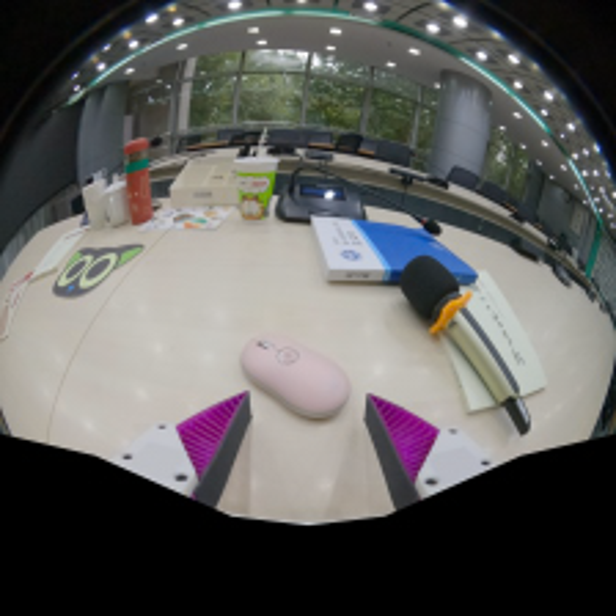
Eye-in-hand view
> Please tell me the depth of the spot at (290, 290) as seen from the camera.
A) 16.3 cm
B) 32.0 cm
B
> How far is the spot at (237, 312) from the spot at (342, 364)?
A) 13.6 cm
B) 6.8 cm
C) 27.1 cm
A
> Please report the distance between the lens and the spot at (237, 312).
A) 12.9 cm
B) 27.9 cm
B
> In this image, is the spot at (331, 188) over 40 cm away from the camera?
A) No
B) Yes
B
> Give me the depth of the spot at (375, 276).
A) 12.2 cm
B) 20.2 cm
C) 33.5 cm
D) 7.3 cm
C
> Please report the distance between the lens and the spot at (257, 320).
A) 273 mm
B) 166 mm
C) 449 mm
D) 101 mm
A
